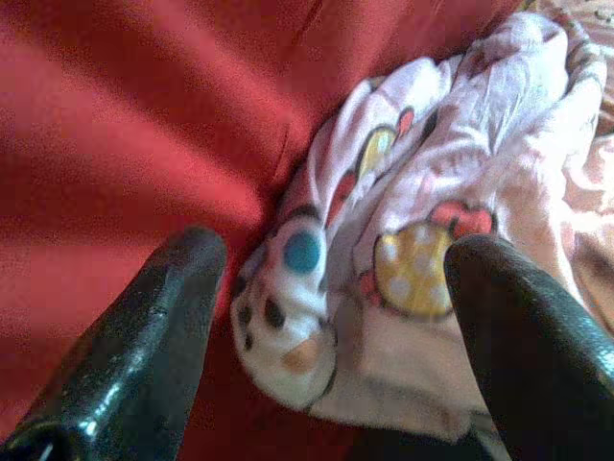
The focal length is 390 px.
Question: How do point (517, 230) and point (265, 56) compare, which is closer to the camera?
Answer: Point (265, 56)

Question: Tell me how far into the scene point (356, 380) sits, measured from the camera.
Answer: Approx. 256mm

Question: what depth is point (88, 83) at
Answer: Approx. 99mm

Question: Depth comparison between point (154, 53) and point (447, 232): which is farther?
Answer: Point (447, 232)

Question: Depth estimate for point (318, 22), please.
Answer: Approx. 188mm

